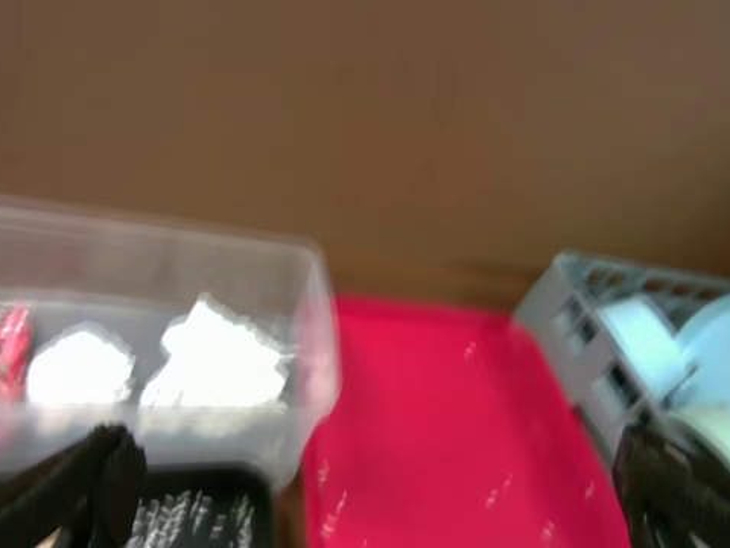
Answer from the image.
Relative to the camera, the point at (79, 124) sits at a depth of 51.3 cm.
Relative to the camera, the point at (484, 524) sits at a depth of 41.3 cm.
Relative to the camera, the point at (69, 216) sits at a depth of 41.1 cm.
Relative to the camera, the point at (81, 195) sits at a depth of 56.5 cm.
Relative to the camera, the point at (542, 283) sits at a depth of 62.0 cm.
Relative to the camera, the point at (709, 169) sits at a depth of 66.7 cm.
